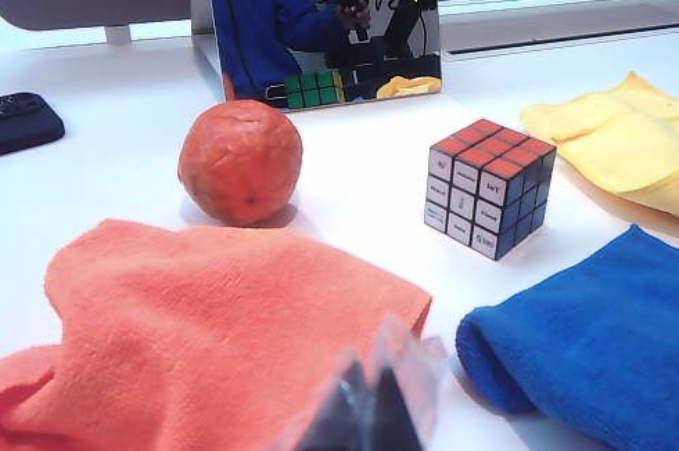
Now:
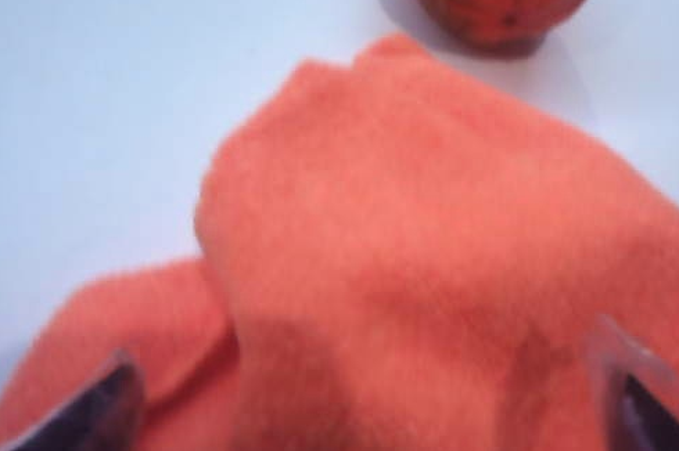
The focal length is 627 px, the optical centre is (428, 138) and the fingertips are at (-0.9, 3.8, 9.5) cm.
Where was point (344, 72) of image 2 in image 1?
[129, 221]
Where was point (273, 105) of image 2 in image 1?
[86, 235]
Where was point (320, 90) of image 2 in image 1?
[113, 227]
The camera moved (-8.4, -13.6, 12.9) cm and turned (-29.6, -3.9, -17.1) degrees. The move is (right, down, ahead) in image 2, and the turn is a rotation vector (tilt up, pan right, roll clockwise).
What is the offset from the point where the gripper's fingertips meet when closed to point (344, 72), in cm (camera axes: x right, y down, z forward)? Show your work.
Match in image 1: (129, 221)
Lens distortion: small
With the camera's turn undone = (129, 221) rotated by (29.6, 3.9, 17.1) degrees = (191, -205)
Shift in y = -205 - 72 = -277 px
Pixels from centre = -205 - 138 = -343 px
Depth = (focal length * move down - pixels from centre * move ahead) / shift = (627 * (-13.6) - (-343) * 12.9) / (-277) = (-8527.2 - (-4424.7)) / (-277) = -4102.5 / (-277) = 14.8 cm
Right of the camera = (x - centre x) * depth / focal length = (344 - 428) * 14.8 / 627 = -2.0 cm
Down from the camera = (y - centre y) * depth / focal length = (72 - 138) * 14.8 / 627 = -1.6 cm
Offset = (right, down, depth) - fingertips = (-2.0, -1.6, 14.8) - (-0.9, 3.8, 9.5) = (-1.1, -5.4, 5.3) cm
Would closing now pinch that exact spot? no
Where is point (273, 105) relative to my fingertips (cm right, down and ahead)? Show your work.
Match in image 1: (86, 235)
Lens distortion: small
With the camera's turn undone = (86, 235) rotated by (29.6, 3.9, 17.1) degrees = (146, -203)
Shift in y = -203 - 105 = -308 px
Pixels from centre = -203 - 138 = -341 px
Depth = (focal length * move down - pixels from centre * move ahead) / shift = (627 * (-13.6) - (-341) * 12.9) / (-308) = (-8527.2 - (-4398.9)) / (-308) = -4128.3 / (-308) = 13.4 cm
Right of the camera = (x - centre x) * depth / focal length = (273 - 428) * 13.4 / 627 = -3.3 cm
Down from the camera = (y - centre y) * depth / focal length = (105 - 138) * 13.4 / 627 = -0.7 cm
Offset = (right, down, depth) - fingertips = (-3.3, -0.7, 13.4) - (-0.9, 3.8, 9.5) = (-2.4, -4.5, 3.9) cm
Would closing now pinch that exact spot? no
